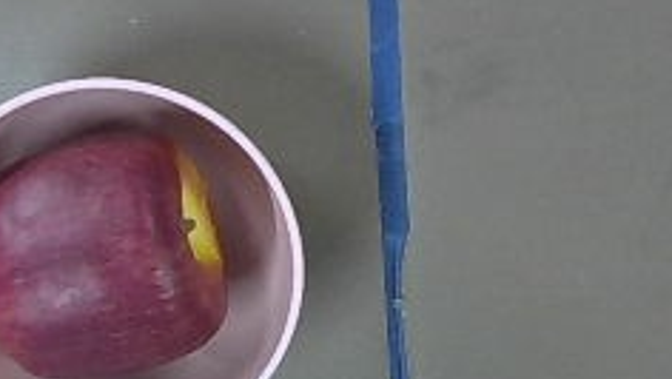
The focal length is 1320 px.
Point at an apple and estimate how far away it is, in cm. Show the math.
Pixel: (98, 280)
Opposite edges: (64, 143), (122, 376)
Size in the image = √((122 − 64)² + (376 − 143)²) = 240 px
Physical size ≈ 7.4 cm
Depth = focal length × physical size ÷ size in the image = 1320 × 7.4 ÷ 240 = 40.7 cm
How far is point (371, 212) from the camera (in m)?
0.46
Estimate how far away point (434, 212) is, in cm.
46.3
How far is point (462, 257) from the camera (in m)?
0.47
